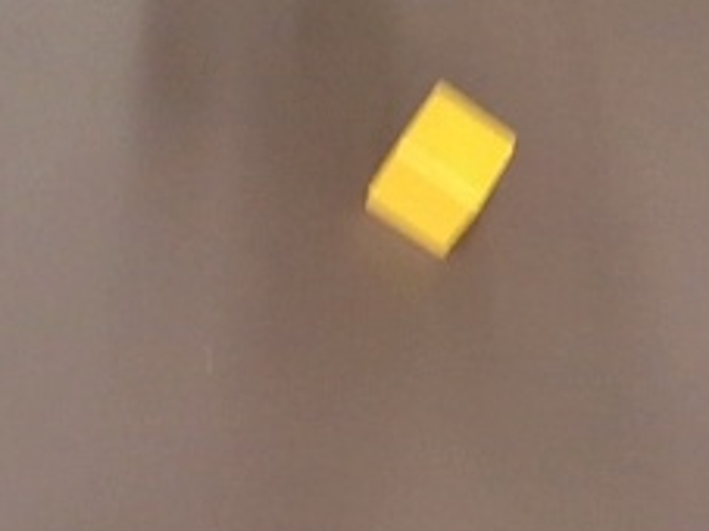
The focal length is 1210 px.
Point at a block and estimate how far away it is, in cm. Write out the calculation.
Location: (445, 167)
Edge pixels: (401, 233), (482, 111)
Size in the image = sqrt((482 - 401)^2 + (233 - 111)^2) = 146 px
True size: about 7.5 cm
Depth = focal length * true size / size in the image = 1210 * 7.5 / 146 = 62.2 cm
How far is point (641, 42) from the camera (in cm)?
77.3
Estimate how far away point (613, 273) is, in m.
0.685
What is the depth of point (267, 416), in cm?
56.0
